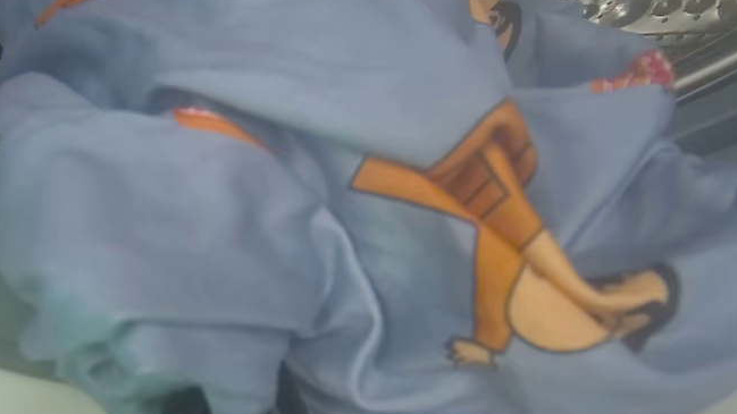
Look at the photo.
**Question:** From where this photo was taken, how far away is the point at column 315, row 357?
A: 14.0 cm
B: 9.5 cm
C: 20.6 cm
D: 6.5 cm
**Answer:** B

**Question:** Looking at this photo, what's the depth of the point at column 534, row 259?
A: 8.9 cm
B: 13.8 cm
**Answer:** A

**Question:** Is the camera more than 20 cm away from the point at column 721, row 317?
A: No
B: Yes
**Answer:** A

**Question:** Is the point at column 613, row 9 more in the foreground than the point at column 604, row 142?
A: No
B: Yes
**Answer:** A

